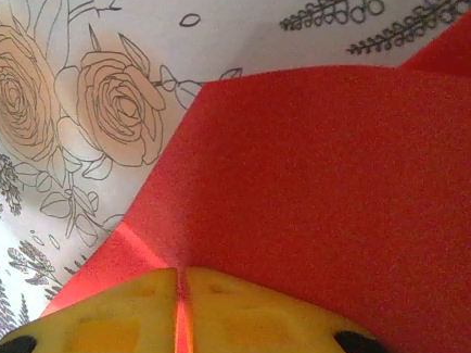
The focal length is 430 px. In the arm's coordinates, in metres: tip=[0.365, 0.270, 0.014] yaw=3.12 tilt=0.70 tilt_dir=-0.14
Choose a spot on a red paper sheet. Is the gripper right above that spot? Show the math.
Red paper sheet: pixel (355, 190)
Going straight down, the gripper lands at: (188, 283)
Offset right in the picture ≈ 0.033 m
Offset up in the picture ≈ 0.036 m
Picture right, in the arm's axes = (cos(yaw), sin(yaw)) = (cos(3.12), sin(3.12)) = (-1.000, 0.022)
Picture up, in the arm's axes = (-sin(yaw), cos(yaw)) = (-0.022, -1.000)
Move = offset right * picture right + offset up * picture up = 0.033 * (-1.000, 0.022) + 0.036 * (-0.022, -1.000) = (-0.034, -0.035) m
Goal = tip + move = (0.365, 0.270) + (-0.034, -0.035) = (0.331, 0.235) m
Distance to move = sqrt((-0.034)^2 + (-0.035)^2) = 0.049 m
Lined up (within 0.02 m)? 0.049 >= 0.02, so no
